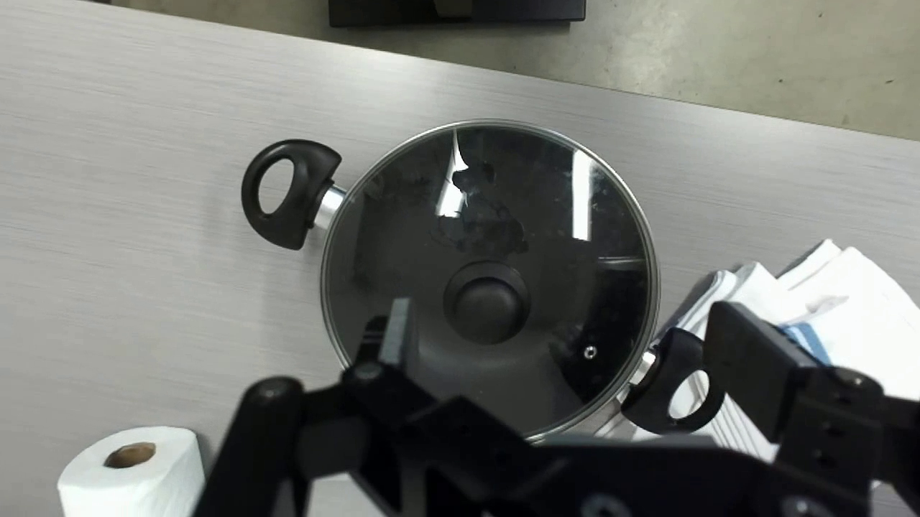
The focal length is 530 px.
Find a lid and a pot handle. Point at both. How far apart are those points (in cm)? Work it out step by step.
Lid: at (490, 227), depth ~ 38.3 cm
Pot handle: at (282, 225), depth ~ 38.4 cm
Offset in the image plane ~ 15.1 cm
Depth offset = 38.4 - 38.3 = 0.1 cm
Straight-line distance = sqrt(offset in the image plane**2 + depth offset**2) = sqrt(15.1**2 + 0.1**2) = 15.1 cm
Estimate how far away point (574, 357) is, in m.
0.397
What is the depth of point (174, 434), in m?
0.523
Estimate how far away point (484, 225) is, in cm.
38.4
